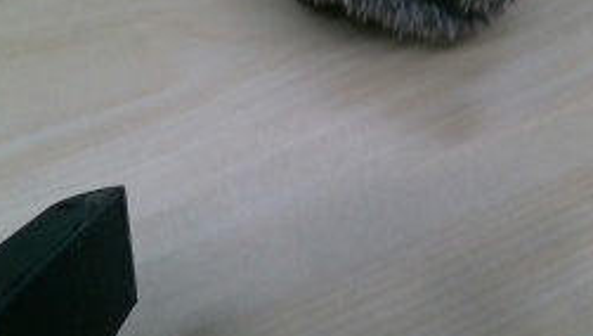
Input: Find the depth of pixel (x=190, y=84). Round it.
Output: 14 centimeters.
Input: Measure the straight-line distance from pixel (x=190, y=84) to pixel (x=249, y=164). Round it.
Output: 3 centimeters.
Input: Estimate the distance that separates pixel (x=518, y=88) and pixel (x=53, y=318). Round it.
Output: 13 centimeters.
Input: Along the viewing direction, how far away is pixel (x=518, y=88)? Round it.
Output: 14 centimeters.
